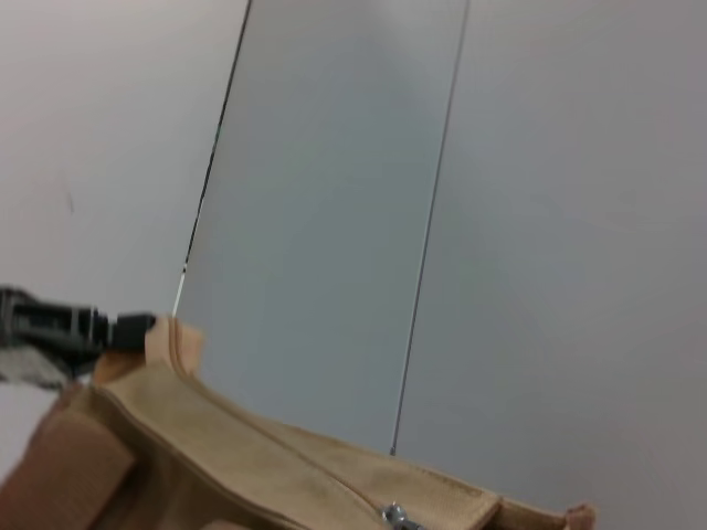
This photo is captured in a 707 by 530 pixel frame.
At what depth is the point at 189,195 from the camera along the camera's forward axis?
2.896 feet

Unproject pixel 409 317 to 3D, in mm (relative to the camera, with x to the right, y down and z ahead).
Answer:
(50, 53, 695)

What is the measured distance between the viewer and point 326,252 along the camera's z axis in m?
0.767

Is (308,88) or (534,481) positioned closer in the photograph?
(534,481)

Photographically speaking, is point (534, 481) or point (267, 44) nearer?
point (534, 481)

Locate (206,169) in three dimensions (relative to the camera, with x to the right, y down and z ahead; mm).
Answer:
(-208, -131, 900)

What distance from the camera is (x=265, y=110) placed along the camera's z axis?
0.870 meters

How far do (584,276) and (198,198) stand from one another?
0.515m

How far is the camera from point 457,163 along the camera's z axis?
2.338 ft

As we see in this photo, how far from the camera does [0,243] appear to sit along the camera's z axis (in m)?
0.718

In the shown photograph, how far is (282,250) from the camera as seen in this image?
0.797 m

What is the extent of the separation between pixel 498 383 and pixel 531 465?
0.077 m

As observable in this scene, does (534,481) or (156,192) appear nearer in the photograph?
(534,481)

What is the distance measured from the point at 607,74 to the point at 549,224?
0.158 metres

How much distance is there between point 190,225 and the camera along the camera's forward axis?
0.887 metres

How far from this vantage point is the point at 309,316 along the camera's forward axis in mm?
755

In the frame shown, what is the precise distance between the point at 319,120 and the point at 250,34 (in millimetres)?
198

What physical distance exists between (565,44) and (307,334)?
0.408 metres

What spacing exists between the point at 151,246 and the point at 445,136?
0.392 meters

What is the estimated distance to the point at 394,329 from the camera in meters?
0.699

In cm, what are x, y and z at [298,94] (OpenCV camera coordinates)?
(-7.9, -21.8, 85.0)
